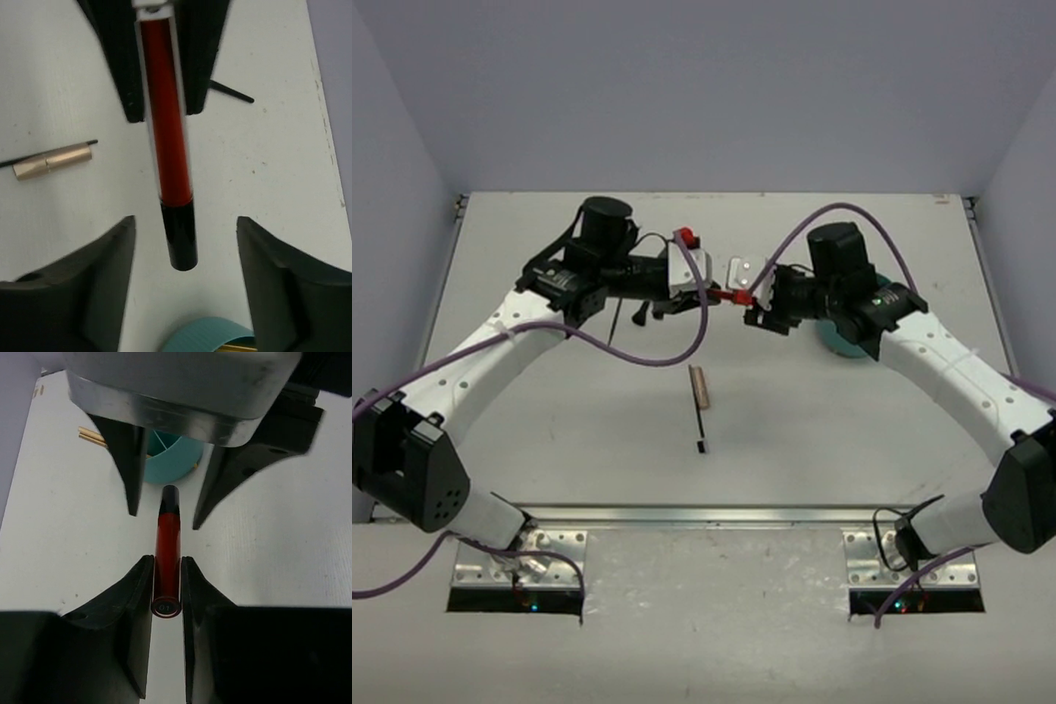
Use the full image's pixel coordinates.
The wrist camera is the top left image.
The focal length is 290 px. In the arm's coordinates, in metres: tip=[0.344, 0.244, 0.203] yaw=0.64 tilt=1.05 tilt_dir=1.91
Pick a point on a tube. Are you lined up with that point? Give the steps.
Tube: pixel (54, 161)
Where the gripper would land if lowered straight down: (102, 221)
Error right in the picture ≈ -0.056 m
Error up in the picture ≈ 0.064 m
Picture right, in the arm's axes = (cos(yaw), sin(yaw)) = (cos(0.64), sin(0.64)) = (0.802, 0.597)
Picture up, in the arm's axes = (-sin(yaw), cos(yaw)) = (-0.597, 0.802)
Move = error right × picture right + error up × picture up = -0.056 × (0.802, 0.597) + 0.064 × (-0.597, 0.802) = (-0.083, 0.018) m
Goal = tip + move = (0.344, 0.244) + (-0.083, 0.018) = (0.261, 0.262) m
Length of the move = √((-0.083)² + 0.018²) = 0.085 m
Lined up (within 0.02 m)? 0.085 ≥ 0.02, so no
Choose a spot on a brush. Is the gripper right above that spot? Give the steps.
Brush: pixel (231, 92)
Where the gripper would land if lowered straight down: (102, 221)
Error right in the picture ≈ 0.184 m
Error up in the picture ≈ 0.192 m
Picture right, in the arm's axes = (cos(yaw), sin(yaw)) = (cos(0.64), sin(0.64)) = (0.802, 0.597)
Picture up, in the arm's axes = (-sin(yaw), cos(yaw)) = (-0.597, 0.802)
Move = error right × picture right + error up × picture up = 0.184 × (0.802, 0.597) + 0.192 × (-0.597, 0.802) = (0.033, 0.264) m
Goal = tip + move = (0.344, 0.244) + (0.033, 0.264) = (0.377, 0.508) m
Length of the move = √(0.033² + 0.264²) = 0.266 m
Lined up (within 0.02 m)? 0.266 ≥ 0.02, so no
